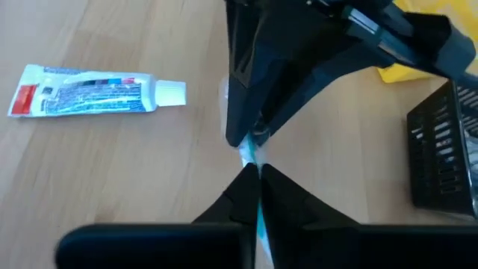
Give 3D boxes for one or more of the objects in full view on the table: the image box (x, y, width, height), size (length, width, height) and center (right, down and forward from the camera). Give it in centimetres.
1. white toothpaste tube: [8, 64, 178, 53], [10.0, 3.6, 1.8], [-8.5, -2.6, 15.3] cm

